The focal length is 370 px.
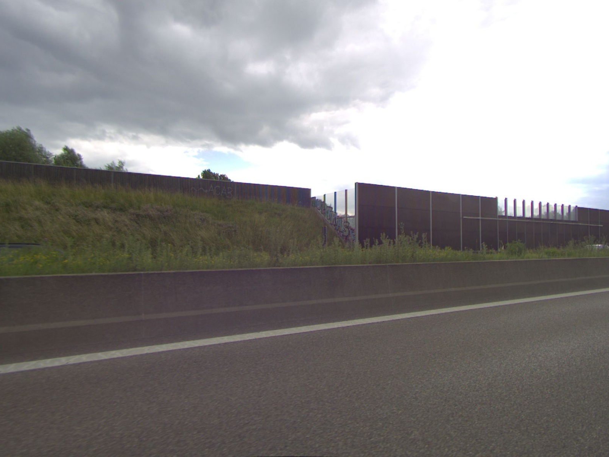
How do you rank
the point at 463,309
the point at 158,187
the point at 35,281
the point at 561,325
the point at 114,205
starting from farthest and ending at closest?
1. the point at 158,187
2. the point at 114,205
3. the point at 463,309
4. the point at 561,325
5. the point at 35,281

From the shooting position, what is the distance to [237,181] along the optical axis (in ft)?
133

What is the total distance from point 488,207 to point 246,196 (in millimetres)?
28745

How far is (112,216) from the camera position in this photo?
1146 inches

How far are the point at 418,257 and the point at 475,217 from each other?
38.9 meters

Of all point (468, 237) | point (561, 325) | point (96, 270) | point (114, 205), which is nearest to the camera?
point (96, 270)

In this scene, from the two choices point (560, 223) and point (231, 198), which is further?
point (560, 223)

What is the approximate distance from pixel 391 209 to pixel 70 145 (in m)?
35.6

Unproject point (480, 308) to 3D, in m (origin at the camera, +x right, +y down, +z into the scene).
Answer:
(3.67, 1.60, 7.91)

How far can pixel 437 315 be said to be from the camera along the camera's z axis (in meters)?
7.08

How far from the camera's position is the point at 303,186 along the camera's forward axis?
44813 millimetres

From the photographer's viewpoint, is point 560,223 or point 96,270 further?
point 560,223

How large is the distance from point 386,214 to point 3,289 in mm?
34189

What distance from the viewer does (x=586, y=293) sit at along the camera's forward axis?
10409 millimetres

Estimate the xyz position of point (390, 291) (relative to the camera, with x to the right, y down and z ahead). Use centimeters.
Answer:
(184, 131, 808)

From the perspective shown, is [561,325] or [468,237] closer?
[561,325]

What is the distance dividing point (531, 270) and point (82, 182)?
1347 inches

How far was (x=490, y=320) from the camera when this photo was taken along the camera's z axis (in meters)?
6.77

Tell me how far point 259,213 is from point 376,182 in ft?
38.8

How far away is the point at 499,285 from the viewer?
1020 centimetres

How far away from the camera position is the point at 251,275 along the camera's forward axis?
6.46m

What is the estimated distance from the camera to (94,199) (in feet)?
98.7

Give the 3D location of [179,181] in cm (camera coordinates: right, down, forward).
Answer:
(-1251, -449, 3700)
